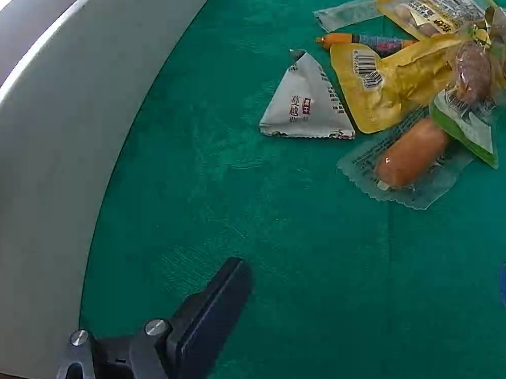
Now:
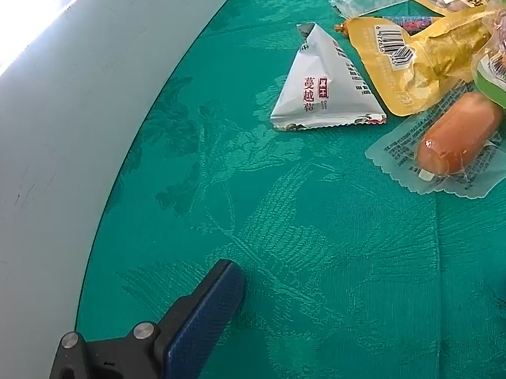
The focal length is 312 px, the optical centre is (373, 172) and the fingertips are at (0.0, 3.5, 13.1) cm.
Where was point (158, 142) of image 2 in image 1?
[154, 133]
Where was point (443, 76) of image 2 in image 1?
[405, 99]
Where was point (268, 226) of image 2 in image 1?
[256, 219]
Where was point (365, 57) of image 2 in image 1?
[342, 79]
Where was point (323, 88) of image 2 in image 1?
[307, 106]
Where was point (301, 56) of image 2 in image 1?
[289, 75]
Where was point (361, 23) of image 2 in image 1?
[342, 46]
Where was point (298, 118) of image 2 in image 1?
[282, 127]
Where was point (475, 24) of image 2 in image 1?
[439, 53]
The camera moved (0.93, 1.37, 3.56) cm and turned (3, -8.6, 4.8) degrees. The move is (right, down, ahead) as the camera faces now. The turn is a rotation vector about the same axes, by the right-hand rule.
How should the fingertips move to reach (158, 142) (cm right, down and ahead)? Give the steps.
Same point in image 1: (154, 133)
Lens distortion: too large to triangulate
Depth by eye ≈ 15.7 cm
Right of the camera ≈ -13.1 cm
Down from the camera ≈ -1.8 cm
From the fingertips = (right, down, depth) - fingertips = (-13.1, -1.8, 15.7) - (0.0, 3.5, 13.1) = (-13.1, -5.3, 2.6) cm
If I closed now, would that point be between the fingertips? no
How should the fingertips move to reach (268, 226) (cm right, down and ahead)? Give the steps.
Same point in image 1: (256, 219)
Lens distortion: small
With the camera's turn undone = (256, 219) rotated by (-3, 8.6, -4.8) degrees = (311, 241)
Shift in x = 311 - 268 = 43 px
Pixels from centre = 311 - 373 = -62 px
Depth = (focal length · move right - pixels from centre · move ahead) / shift = (312 · 0.93 - (-62) · 3.56) / 43 = (290.16 - (-220.72)) / 43 = 510.88 / 43 = 11.9 cm
Right of the camera ≈ -4.2 cm
Down from the camera ≈ 2.2 cm
From the fingertips = (right, down, depth) - fingertips = (-4.2, 2.2, 11.9) - (0.0, 3.5, 13.1) = (-4.2, -1.3, -1.2) cm
If I closed now, would that point be between the fingertips? maybe
